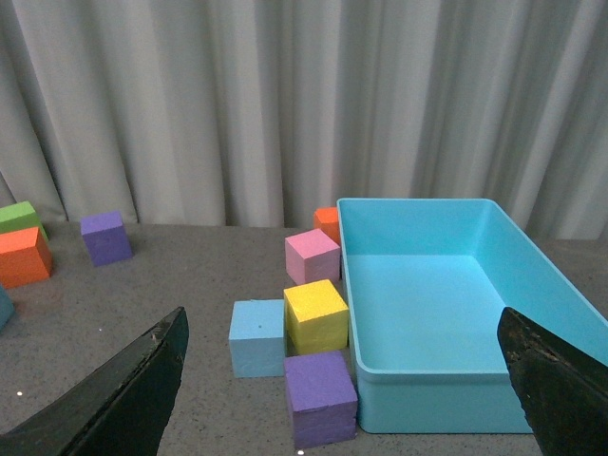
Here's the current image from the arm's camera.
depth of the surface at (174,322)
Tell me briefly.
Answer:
Maybe 90 millimeters.
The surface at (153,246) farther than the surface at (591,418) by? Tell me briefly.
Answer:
Around 583 millimeters deeper.
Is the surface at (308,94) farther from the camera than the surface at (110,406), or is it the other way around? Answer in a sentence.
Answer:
The surface at (308,94) is the farther one.
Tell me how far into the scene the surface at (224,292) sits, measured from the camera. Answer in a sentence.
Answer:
I'd say 549 millimeters.
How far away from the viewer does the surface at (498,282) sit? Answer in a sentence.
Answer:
The surface at (498,282) sits about 539 millimeters away.
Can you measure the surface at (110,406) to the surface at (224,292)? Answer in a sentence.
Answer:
It's about 492 millimeters.
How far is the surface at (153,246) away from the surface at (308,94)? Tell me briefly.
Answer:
approx 372 millimeters
